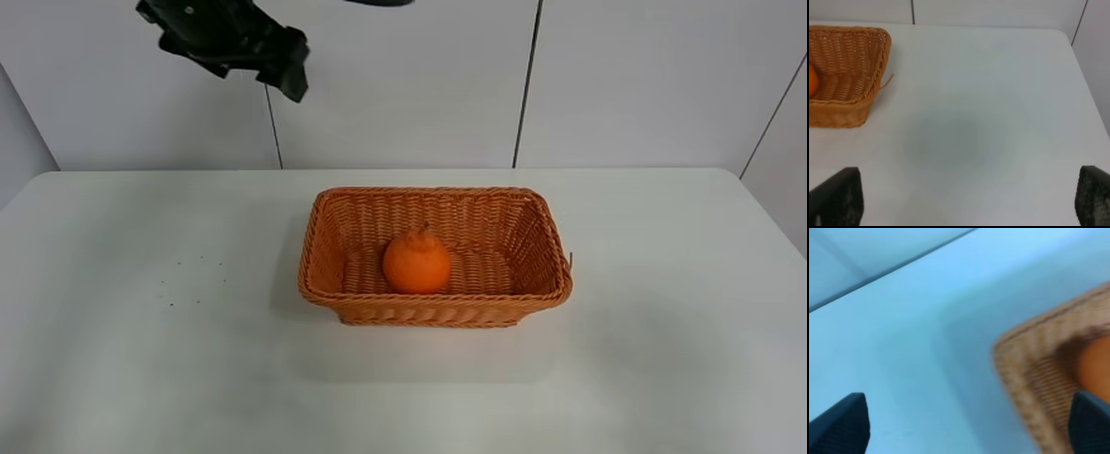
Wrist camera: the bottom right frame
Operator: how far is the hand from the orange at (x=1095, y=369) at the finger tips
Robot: ~0.254 metres
